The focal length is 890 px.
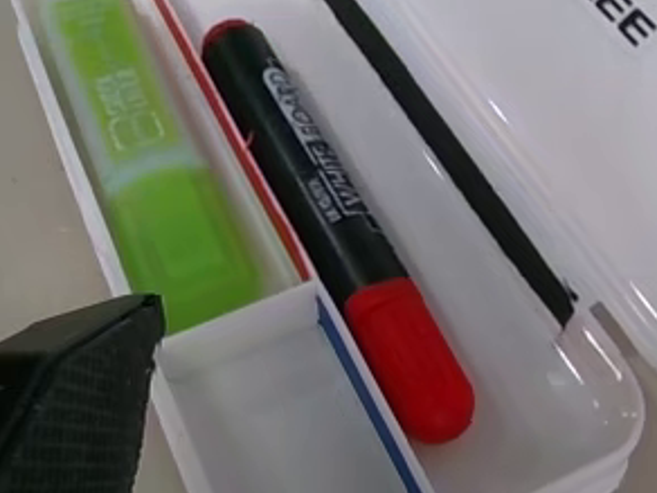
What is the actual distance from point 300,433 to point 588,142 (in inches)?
3.58

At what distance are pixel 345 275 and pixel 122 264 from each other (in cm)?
5.0

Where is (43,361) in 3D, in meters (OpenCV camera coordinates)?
(-0.024, 0.010, 0.078)

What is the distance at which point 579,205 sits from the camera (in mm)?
199

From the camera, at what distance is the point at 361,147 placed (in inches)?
9.33

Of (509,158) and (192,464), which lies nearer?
(192,464)

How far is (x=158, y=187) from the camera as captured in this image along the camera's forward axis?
21.2cm

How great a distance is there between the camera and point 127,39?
24.4 cm

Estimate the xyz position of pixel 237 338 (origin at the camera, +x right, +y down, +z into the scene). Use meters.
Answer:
(-0.020, 0.020, 0.198)

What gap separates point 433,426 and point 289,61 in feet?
0.400

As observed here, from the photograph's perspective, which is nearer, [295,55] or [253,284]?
[253,284]

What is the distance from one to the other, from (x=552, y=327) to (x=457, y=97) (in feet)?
0.216

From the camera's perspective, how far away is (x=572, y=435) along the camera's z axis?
186 mm

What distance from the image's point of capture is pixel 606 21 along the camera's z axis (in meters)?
0.194

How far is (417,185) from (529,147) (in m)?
0.032

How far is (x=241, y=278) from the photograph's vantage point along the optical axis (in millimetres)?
200

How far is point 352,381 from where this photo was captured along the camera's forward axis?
19.6cm

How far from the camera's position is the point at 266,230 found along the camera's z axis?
217 millimetres

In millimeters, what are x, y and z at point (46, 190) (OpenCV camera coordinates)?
(-73, -15, 236)

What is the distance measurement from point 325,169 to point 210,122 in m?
0.043

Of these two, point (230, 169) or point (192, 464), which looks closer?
point (192, 464)
